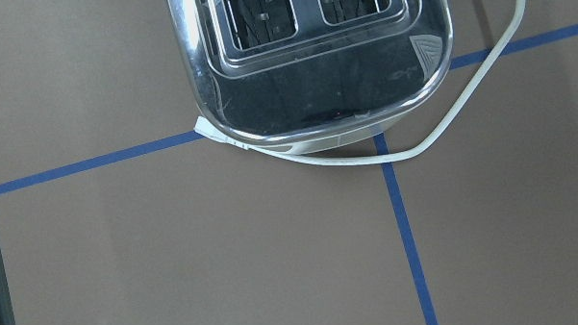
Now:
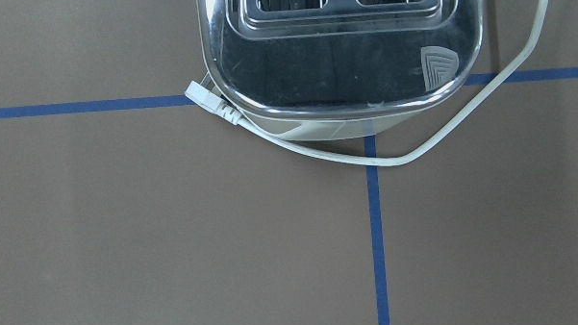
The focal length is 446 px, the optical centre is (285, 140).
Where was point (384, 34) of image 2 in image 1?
[357, 47]
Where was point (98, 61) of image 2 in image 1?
[110, 114]
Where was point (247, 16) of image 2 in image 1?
[227, 57]
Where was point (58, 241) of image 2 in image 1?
[106, 289]
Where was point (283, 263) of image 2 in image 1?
[318, 272]
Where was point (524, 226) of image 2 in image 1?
[549, 193]
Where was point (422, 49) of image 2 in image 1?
[397, 54]
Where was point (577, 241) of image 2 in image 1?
out of view
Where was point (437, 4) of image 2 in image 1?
[402, 8]
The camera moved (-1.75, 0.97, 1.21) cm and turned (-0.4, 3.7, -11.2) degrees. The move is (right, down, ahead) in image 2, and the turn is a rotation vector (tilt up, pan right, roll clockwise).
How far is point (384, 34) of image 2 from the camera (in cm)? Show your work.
Match in image 1: (357, 47)
Lens distortion: small
Without the rotation = (357, 47) rotated by (0.4, -3.7, 11.2) degrees = (345, 58)
Shift in x = 345 - 384 = -39 px
Pixels from centre = 345 - 285 = 60 px
Depth = (focal length * move right - pixels from centre * move ahead) / shift = (446 * (-1.75) - 60 * 1.21) / (-39) = (-780.5 - 72.6) / (-39) = -853.1 / (-39) = 21.9 cm
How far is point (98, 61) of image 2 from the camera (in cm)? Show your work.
Match in image 1: (110, 114)
Lens distortion: small
Without the rotation = (110, 114) rotated by (0.4, -3.7, 11.2) degrees = (85, 73)
Shift in x = 85 - 98 = -13 px
Pixels from centre = 85 - 285 = -200 px
Depth = (focal length * move right - pixels from centre * move ahead) / shift = (446 * (-1.75) - (-200) * 1.21) / (-13) = (-780.5 - (-242)) / (-13) = -538.5 / (-13) = 41.4 cm
